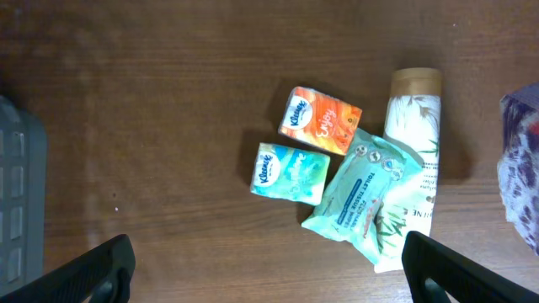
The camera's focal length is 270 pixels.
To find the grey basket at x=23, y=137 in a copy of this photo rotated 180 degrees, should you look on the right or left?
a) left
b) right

b) right

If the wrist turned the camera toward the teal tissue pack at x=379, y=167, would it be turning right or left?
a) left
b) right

b) right

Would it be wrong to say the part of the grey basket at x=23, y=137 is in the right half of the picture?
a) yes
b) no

a) yes

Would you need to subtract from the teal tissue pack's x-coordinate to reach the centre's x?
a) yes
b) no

a) yes

